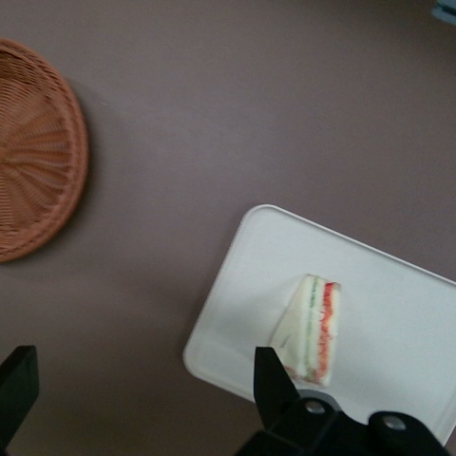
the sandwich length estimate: 6 inches.
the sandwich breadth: 3 inches.
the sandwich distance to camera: 20 inches.
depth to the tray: 19 inches.
